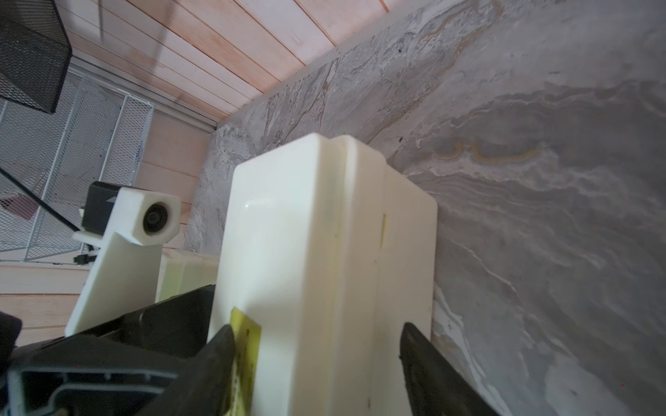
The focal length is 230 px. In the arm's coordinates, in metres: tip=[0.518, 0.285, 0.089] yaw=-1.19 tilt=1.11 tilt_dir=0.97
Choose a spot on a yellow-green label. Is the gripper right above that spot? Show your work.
Yellow-green label: pixel (246, 328)
Where the gripper would land: (410, 327)
Offset right in the image ~ -0.017 m
Offset up in the image ~ 0.004 m
Image right, in the arm's axes = (cos(yaw), sin(yaw)) = (cos(-1.19), sin(-1.19)) = (0.372, -0.928)
Image up, in the arm's axes = (-sin(yaw), cos(yaw)) = (0.928, 0.372)
Move = offset right * image right + offset up * image up = -0.017 * (0.372, -0.928) + 0.004 * (0.928, 0.372) = (-0.003, 0.017) m
Target = tip + move = (0.518, 0.285) + (-0.003, 0.017) = (0.515, 0.302) m
Distance to move = sqrt((-0.003)**2 + 0.017**2) = 0.017 m
Lined up (within 0.02 m)? 0.017 < 0.02, so yes
